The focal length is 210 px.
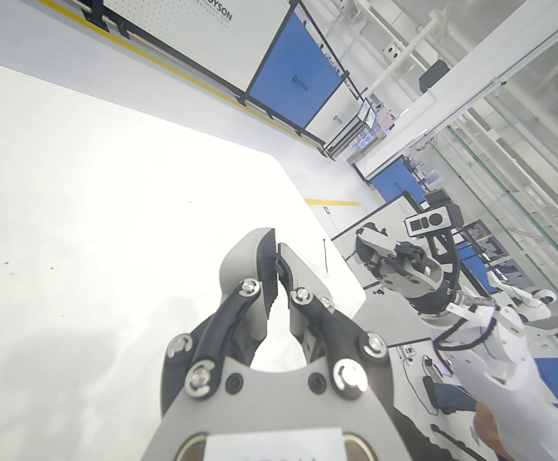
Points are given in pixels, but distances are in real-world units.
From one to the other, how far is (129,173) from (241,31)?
2.19 metres

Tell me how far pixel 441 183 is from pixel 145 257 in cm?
470.2

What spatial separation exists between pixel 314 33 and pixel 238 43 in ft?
2.79

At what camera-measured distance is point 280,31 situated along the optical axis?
177.7 centimetres

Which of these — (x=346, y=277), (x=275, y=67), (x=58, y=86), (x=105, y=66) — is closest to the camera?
(x=58, y=86)

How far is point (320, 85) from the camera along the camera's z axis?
249.8 cm

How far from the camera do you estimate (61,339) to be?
6.74 inches

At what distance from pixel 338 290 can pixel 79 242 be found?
0.51 m

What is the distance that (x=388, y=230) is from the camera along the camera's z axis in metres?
1.05

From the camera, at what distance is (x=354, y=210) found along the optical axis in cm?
307.2

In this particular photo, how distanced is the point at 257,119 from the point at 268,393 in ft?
8.97

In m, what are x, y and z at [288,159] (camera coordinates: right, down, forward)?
(0.196, -0.992, 2.390)

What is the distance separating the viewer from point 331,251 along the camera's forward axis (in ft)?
2.04

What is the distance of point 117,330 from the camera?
0.20 m

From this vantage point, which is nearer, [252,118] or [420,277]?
[420,277]

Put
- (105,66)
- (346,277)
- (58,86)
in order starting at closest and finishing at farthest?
(58,86), (346,277), (105,66)

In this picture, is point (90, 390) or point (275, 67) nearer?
point (90, 390)

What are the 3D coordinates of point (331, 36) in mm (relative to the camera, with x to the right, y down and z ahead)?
(1005, -3517, 3293)

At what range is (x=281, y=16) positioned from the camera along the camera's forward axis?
1.67 meters

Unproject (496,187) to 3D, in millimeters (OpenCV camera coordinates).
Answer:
(3712, -903, 3139)

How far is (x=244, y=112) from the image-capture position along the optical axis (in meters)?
2.19

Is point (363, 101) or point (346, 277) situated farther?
point (363, 101)

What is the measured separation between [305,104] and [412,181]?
2467 mm
